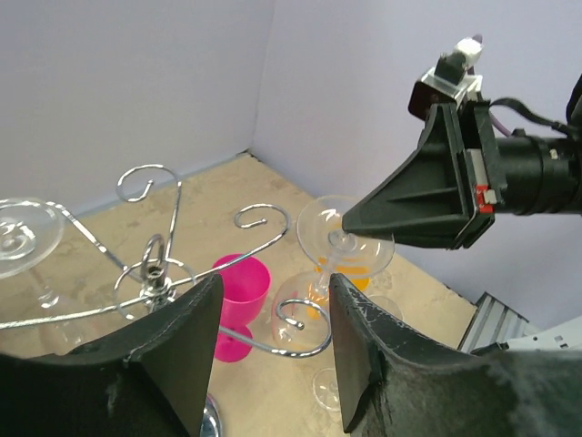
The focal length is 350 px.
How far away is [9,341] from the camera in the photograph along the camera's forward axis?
0.50 m

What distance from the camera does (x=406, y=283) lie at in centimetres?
76.9

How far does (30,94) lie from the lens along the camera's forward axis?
549mm

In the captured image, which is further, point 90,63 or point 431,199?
point 90,63

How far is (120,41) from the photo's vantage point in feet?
2.00

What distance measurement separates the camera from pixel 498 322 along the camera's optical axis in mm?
737

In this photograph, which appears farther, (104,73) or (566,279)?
(566,279)

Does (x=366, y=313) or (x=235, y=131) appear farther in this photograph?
(x=235, y=131)

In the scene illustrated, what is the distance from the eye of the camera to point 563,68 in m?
0.56

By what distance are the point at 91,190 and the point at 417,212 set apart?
69.8cm

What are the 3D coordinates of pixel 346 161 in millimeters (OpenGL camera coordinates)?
(125, 148, -877)

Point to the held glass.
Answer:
[346, 238]

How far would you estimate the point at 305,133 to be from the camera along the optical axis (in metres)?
0.92

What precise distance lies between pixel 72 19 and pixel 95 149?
22.9 centimetres

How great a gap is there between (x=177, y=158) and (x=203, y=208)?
0.509 ft

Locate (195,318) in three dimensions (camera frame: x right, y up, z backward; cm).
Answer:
(-2.9, -2.8, -10.2)

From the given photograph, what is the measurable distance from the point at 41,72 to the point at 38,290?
0.35 meters

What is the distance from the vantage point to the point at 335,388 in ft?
1.83
